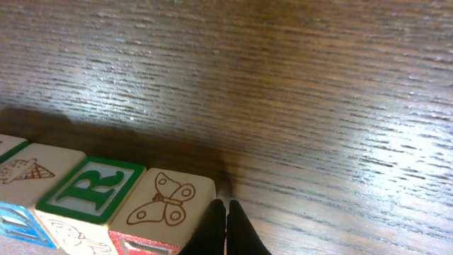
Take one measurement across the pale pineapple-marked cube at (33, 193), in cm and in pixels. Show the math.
Actual span ≈ 4.0 cm
Edge pixels: (21, 240), (47, 145)
Apparent span = √((47 − 21)² + (240 − 145)²) = 98 px
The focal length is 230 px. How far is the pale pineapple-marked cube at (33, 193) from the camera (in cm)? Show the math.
Distance = focal length × actual span ÷ apparent span = 230 × 4.0 ÷ 98 = 9.4 cm
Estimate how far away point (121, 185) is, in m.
0.088
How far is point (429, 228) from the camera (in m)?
0.084
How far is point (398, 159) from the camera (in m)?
0.071
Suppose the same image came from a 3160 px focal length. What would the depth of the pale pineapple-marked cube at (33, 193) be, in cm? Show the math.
Distance = focal length × actual span ÷ apparent span = 3160 × 4.0 ÷ 98 = 129.0 cm
